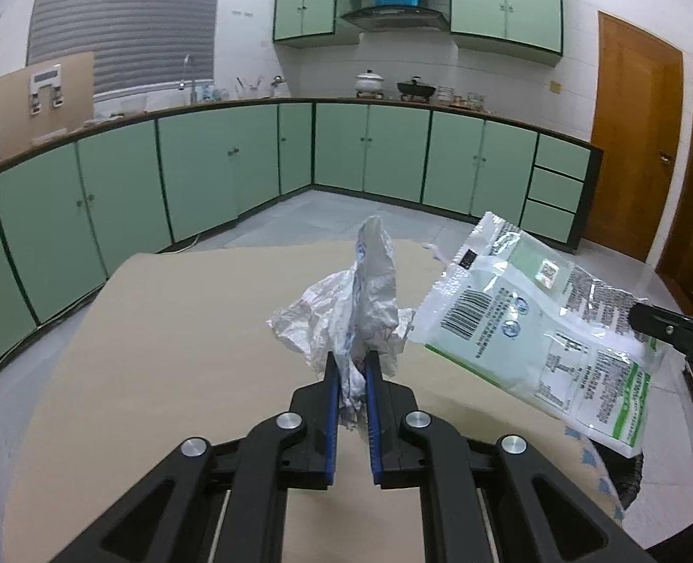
How far into the scene is the crumpled white wrapper at (352, 300), counting from the camera in metres? About 0.118 m.
State how much farther from the camera the point at (365, 150) is than the bag at (533, 324). (Unit: metres) By about 1.976 m.
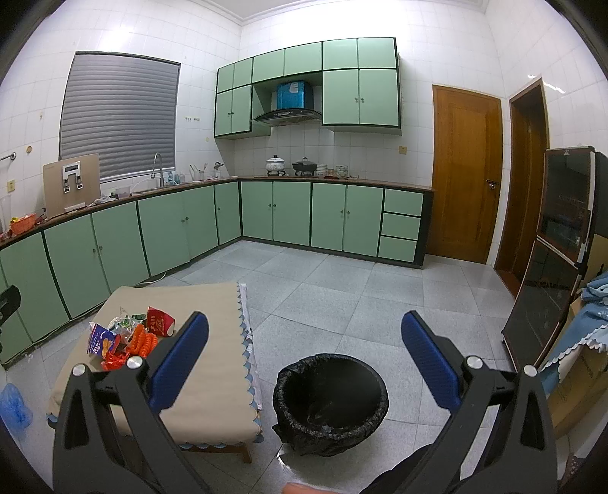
How far into the scene is the point at (409, 359), counting from the camera in metres? About 1.046 m.
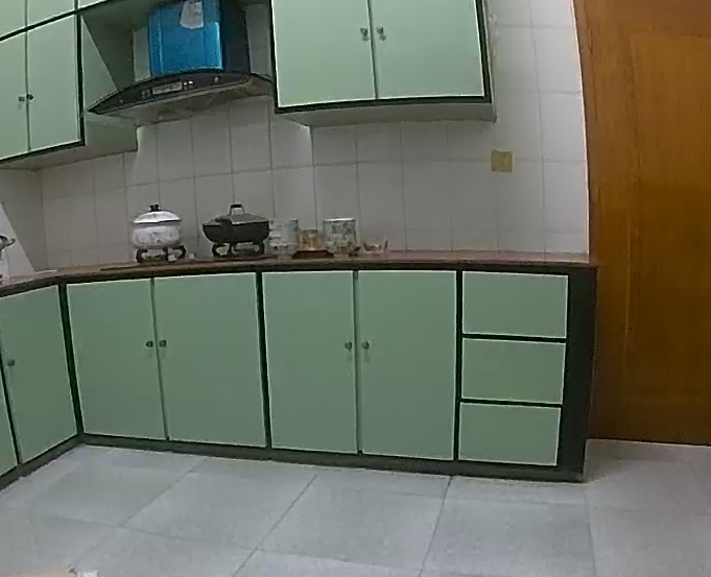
How far into the scene is the point at (188, 283), counting from the camera in metres? About 2.406 m.
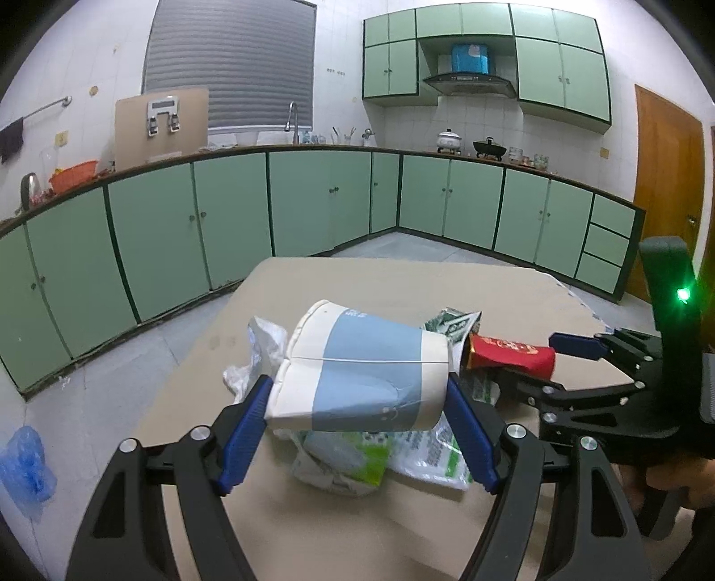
How far into the scene is the red packet at (508, 355), counting from the camera in metres? About 0.180 m.
